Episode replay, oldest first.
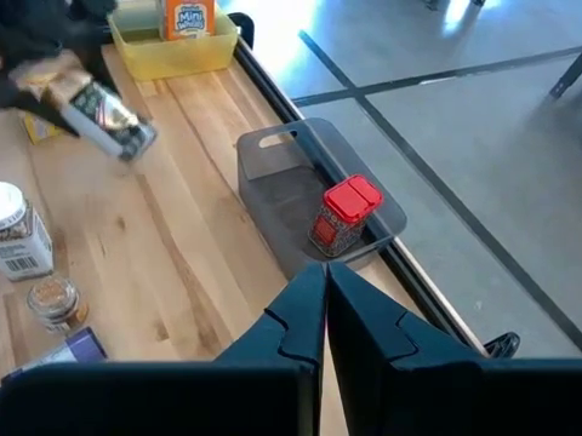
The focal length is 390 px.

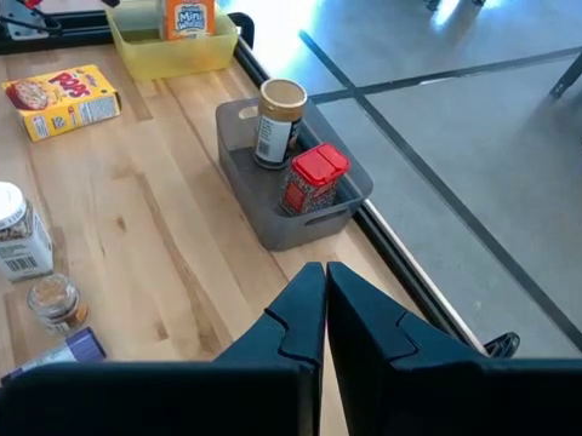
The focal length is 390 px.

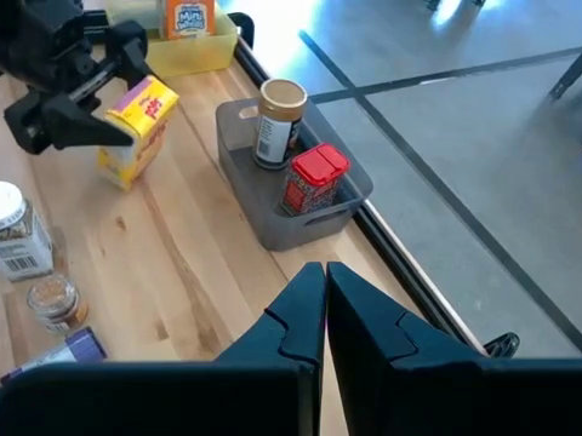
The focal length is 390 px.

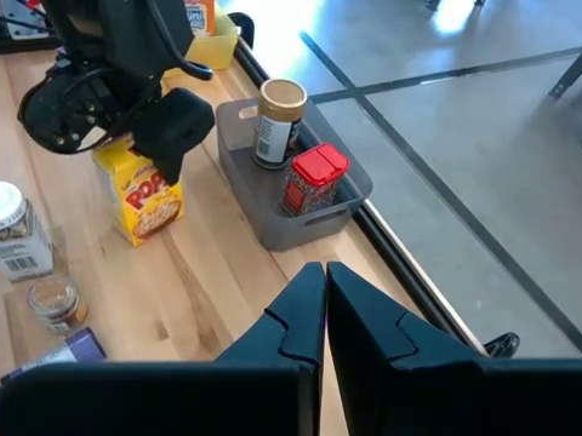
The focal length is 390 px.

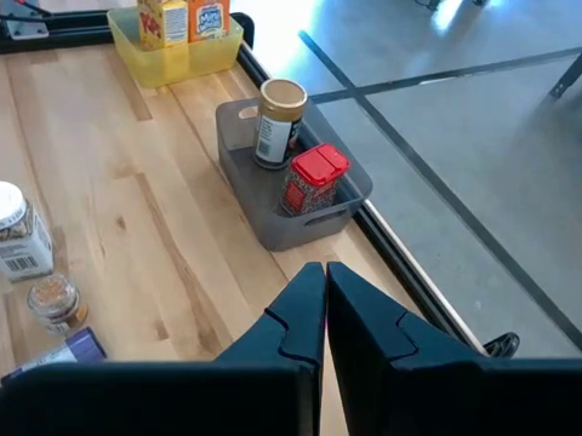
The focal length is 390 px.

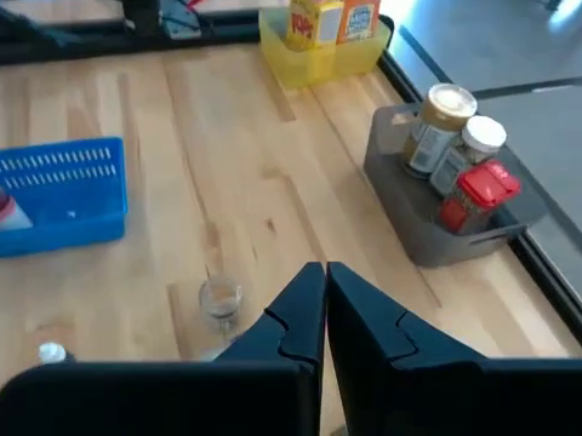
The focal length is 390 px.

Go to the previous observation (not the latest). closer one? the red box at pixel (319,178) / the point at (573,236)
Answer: the red box at pixel (319,178)
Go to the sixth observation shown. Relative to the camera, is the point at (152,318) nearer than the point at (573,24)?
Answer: yes
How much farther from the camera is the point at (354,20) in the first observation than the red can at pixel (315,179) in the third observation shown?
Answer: 230.0 cm
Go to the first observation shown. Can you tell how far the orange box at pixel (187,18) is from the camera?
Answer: 60.6 cm
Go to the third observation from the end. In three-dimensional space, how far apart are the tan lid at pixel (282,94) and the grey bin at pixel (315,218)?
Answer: 16.0 cm
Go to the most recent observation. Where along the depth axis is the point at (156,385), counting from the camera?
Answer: 3.5 cm
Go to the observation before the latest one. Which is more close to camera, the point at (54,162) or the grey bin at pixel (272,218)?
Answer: the grey bin at pixel (272,218)
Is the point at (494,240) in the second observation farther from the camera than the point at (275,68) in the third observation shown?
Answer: no
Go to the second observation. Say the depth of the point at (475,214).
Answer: 183.3 cm
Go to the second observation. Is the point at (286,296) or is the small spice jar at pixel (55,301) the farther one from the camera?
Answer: the small spice jar at pixel (55,301)
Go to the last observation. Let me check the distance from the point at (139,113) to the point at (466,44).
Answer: 247.1 cm
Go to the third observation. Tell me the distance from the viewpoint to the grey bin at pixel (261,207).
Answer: 44.4 cm
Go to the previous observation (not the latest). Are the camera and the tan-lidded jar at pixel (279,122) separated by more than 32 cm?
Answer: yes
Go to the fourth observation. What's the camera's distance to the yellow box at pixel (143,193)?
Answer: 39.8 cm
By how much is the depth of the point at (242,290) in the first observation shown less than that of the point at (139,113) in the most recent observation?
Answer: 10.3 cm
